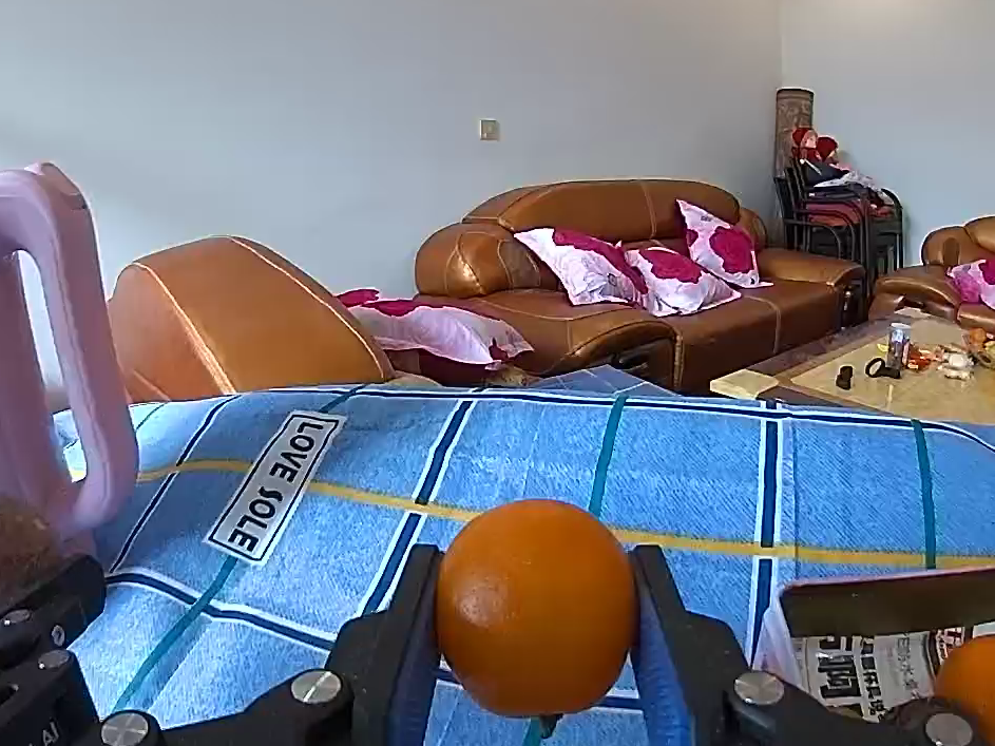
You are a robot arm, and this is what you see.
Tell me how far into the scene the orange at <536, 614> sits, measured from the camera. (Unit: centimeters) 9.8
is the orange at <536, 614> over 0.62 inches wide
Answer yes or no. yes
